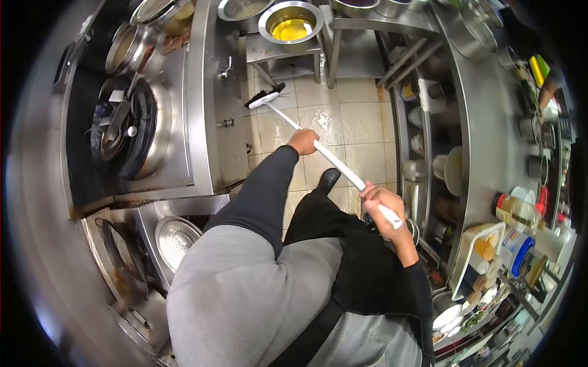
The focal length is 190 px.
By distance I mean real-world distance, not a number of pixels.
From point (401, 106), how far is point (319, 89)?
1.961 ft

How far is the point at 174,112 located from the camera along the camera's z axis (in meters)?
0.628

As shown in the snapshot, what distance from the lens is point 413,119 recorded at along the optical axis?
0.976 meters

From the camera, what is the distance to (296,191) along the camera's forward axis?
4.529ft

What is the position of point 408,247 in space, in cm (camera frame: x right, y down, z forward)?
(24.0, 13.0, 33.6)

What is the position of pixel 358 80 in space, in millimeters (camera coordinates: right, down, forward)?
(470, -782, 1184)

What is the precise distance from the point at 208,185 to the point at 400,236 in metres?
0.587

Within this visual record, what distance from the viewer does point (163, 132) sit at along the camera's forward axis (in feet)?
2.041

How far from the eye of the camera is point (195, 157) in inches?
23.31

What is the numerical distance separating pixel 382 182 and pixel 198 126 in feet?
4.061

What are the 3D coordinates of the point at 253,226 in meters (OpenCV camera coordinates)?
(-0.047, 0.045, 0.207)

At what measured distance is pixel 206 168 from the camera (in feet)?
1.940

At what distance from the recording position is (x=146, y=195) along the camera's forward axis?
67.2cm

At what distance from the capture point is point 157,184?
2.320ft

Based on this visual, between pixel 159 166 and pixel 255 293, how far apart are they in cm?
81.2

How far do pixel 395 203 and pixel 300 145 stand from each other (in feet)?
1.079

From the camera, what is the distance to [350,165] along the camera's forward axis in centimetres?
132.7
